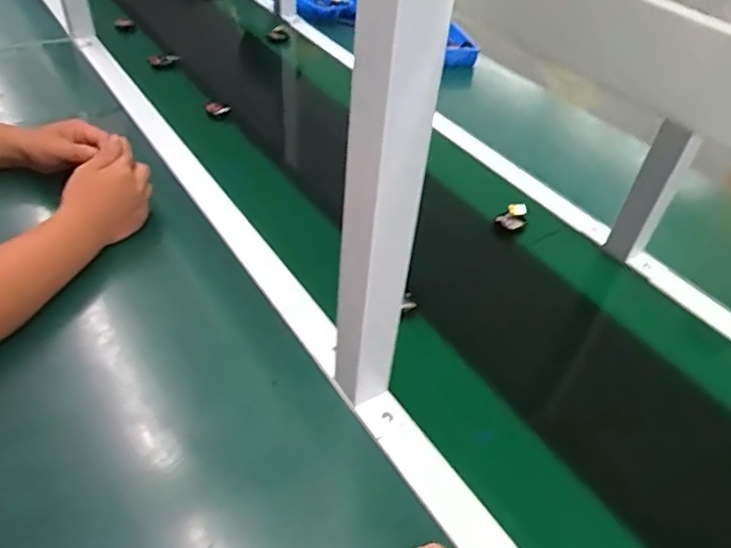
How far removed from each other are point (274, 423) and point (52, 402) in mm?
209

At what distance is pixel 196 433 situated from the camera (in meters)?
0.520

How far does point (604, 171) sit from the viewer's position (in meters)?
1.126

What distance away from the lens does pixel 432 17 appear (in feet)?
1.013

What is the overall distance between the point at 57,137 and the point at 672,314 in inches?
33.22

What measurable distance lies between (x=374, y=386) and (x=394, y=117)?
28.4cm

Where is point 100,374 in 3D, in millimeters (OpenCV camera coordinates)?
(-255, 97, 550)

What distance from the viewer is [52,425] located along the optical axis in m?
0.525

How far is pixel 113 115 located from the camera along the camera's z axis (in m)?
0.905

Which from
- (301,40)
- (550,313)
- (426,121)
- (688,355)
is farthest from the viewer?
(301,40)

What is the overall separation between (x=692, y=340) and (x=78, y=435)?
0.752 metres

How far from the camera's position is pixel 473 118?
1.200 meters

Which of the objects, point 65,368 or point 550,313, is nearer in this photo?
point 65,368

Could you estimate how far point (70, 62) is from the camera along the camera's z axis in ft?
3.489

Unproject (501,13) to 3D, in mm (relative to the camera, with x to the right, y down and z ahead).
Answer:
(83, -158, 335)

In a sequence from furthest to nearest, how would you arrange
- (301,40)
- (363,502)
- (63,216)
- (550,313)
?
(301,40) > (550,313) > (63,216) > (363,502)

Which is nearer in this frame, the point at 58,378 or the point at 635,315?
the point at 58,378

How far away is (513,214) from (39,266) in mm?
584

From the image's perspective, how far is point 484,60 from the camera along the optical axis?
1218mm

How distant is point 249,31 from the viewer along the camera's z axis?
5.935 feet

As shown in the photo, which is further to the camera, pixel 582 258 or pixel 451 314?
pixel 451 314

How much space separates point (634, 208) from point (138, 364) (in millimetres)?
610

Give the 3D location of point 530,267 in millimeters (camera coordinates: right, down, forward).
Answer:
(245, -9, 800)
